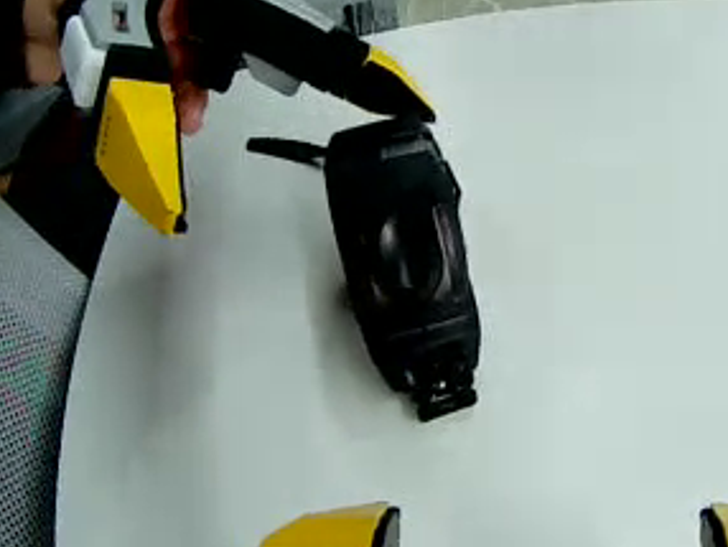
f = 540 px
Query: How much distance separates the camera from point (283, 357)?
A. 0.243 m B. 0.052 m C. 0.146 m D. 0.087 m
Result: A
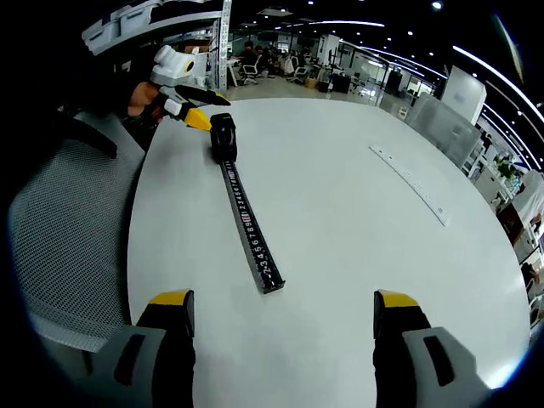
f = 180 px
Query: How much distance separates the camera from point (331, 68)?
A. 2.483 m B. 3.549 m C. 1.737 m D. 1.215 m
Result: B
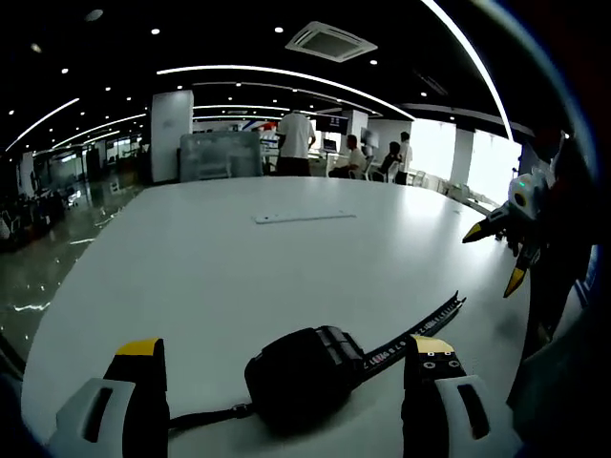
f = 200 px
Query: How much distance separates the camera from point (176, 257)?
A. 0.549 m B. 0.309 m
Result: B
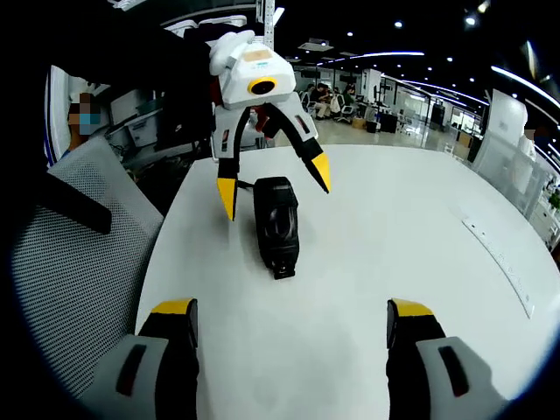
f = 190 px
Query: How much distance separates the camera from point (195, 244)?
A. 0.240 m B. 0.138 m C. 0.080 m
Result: A
